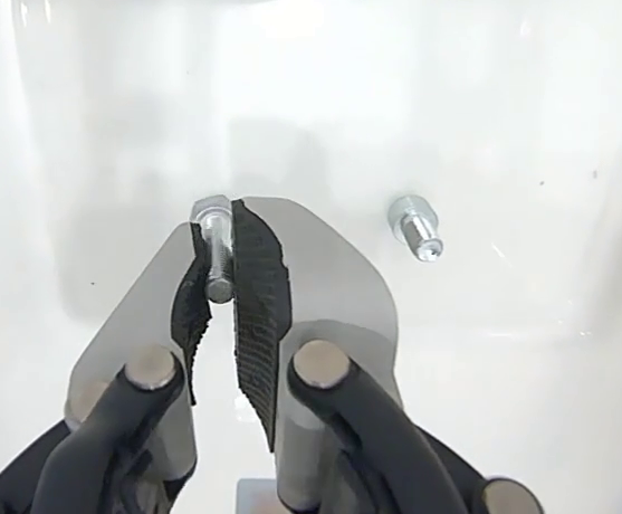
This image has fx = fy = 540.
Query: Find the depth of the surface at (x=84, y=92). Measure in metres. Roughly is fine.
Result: 0.13 m
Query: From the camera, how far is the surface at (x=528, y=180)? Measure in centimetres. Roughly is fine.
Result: 15 cm
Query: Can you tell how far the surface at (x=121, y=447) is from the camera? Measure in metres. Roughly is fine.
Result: 0.07 m
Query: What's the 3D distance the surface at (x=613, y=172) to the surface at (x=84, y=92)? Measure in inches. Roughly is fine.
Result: 6 in
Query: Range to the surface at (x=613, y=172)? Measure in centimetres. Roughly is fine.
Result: 15 cm
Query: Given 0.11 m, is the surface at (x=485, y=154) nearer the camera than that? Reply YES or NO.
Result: NO
